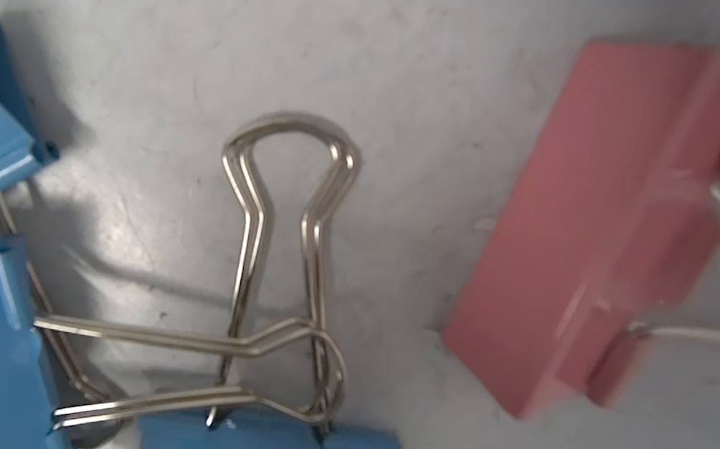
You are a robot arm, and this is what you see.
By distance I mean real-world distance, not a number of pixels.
Length of the straight line joining the spot at <693, 253> and the spot at <596, 72>? No need to be exact. 3 cm
Estimate the distance between the camera and the spot at <19, 11>. No need to be exact. 7 cm
the spot at <693, 253> further than 5 cm from cam
Yes or no? Yes
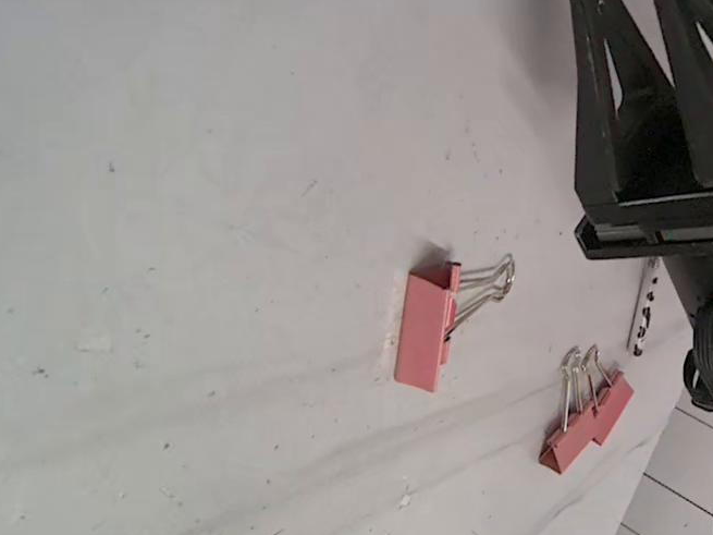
Length of the straight line joining the spot at <336, 521> and the spot at <479, 121>? No need to be exact. 19 cm
Estimate the distance between the camera and the spot at <336, 521>. No need to be exact. 36 cm
the spot at <531, 433> further than 80 cm from cam
Yes or no? No
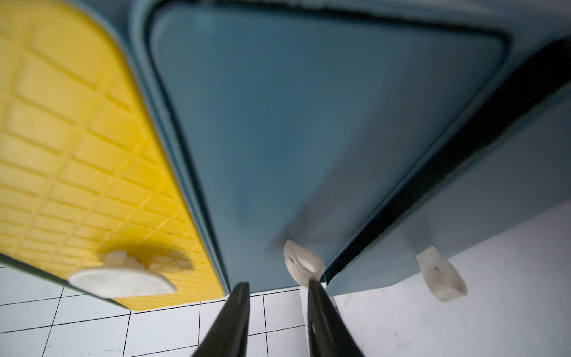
Length of the straight line joining the spot at <227, 83> and the spot at <252, 268>? No need to be exact. 11 cm
Estimate the distance between the camera and the spot at <489, 315>. No need to be exact. 11 cm
the spot at <208, 222> further than 6 cm from cam
Yes or no? Yes
